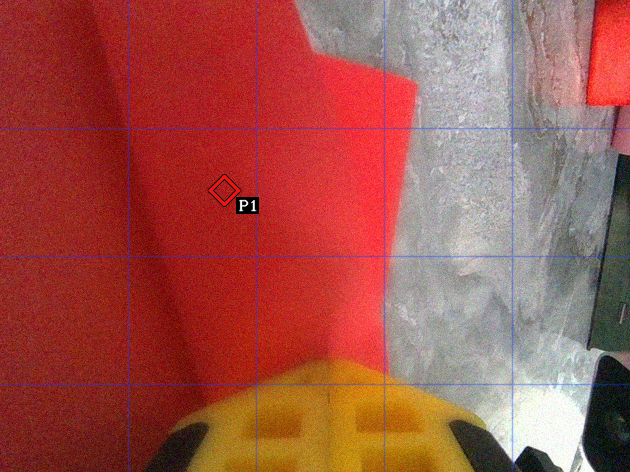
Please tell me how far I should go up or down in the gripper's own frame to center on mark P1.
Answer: up: 5.1 cm
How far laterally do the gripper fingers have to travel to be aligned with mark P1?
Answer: left: 1.7 cm
